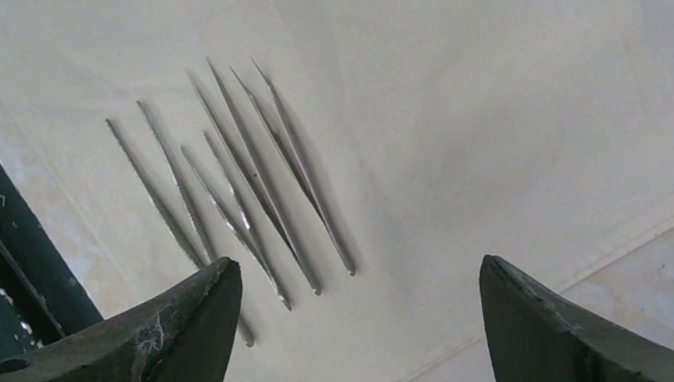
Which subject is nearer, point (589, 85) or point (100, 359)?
point (100, 359)

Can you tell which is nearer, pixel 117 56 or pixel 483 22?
pixel 483 22

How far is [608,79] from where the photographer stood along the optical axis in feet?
0.797

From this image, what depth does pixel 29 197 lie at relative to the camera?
29.1 centimetres

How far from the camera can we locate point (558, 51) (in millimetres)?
245

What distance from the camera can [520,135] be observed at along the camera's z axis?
9.90 inches

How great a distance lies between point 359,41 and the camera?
0.844 feet

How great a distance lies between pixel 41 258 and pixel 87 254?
2.9 cm

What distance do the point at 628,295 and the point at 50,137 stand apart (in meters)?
0.313

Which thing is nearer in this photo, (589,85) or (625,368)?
(625,368)

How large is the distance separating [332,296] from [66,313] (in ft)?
0.497

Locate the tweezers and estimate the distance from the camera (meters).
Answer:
[266, 185], 0.270 meters

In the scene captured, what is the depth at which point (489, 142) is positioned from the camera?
10.00 inches

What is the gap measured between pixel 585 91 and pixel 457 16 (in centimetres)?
7.3

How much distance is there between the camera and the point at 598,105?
0.245 metres

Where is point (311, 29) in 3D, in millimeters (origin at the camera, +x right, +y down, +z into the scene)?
(-12, -81, 260)

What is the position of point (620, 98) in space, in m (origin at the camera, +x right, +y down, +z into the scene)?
(0.140, -0.046, 0.243)

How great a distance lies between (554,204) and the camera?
253mm
